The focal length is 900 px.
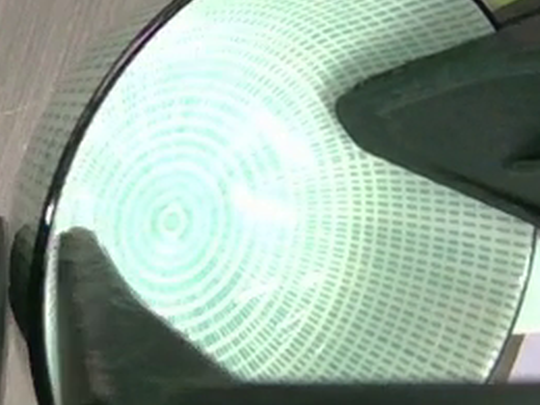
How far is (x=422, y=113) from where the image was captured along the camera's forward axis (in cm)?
18.8

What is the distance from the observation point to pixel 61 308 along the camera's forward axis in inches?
4.00

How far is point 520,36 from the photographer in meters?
0.17

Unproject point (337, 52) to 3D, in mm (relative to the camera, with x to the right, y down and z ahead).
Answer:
(13, -31, 191)

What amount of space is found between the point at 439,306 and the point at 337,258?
0.02 metres

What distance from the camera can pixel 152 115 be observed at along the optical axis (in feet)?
0.58

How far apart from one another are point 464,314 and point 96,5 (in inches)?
8.39

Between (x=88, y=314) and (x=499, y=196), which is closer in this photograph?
(x=88, y=314)

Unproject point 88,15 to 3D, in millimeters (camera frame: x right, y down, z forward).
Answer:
(-73, -76, 357)

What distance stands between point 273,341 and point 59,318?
4.14 inches

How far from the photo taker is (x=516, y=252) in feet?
0.66

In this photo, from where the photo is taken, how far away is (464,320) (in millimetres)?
205

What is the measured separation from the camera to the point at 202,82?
181 millimetres

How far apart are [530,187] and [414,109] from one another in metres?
0.03

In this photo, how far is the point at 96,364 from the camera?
8.4 centimetres

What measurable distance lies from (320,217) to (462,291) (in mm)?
32

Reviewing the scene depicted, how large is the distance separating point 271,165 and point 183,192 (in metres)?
0.02

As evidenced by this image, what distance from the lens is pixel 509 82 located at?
0.17 metres

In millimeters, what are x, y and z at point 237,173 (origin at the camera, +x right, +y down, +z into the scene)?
(-8, -6, 198)
